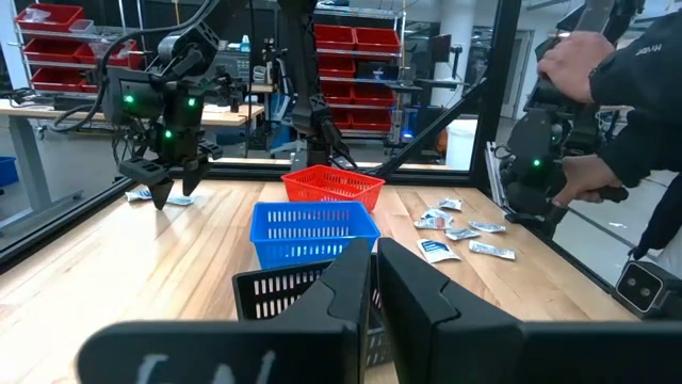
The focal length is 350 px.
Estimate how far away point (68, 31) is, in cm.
230.3
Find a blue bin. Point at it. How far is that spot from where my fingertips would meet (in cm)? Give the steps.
Where the fingertips would meet: pixel (375, 255), depth ~ 11.0 cm
Blue bin: pixel (5, 177), depth ~ 216.4 cm
Forward = object depth - fingertip depth = 216.4 - 11.0 = 205.4 cm
Right of the fingertips ~ -215.2 cm
Down from the fingertips ~ -13.1 cm
Distance = sqrt(forward**2 + right**2 + down**2) = sqrt(205.4**2 + (-215.2)**2 + (-13.1)**2) = 297.8 cm
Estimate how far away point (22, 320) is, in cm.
33.8
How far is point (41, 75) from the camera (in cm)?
231.9
